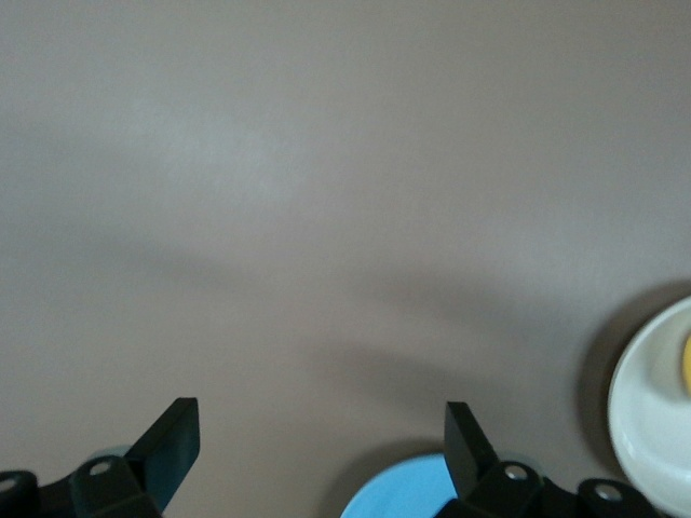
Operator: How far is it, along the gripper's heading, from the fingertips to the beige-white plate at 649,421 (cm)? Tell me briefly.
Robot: Estimated 18.6 cm.
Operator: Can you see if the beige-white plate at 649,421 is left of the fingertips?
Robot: No
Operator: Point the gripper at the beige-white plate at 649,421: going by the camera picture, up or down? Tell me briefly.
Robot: Camera frame says down.
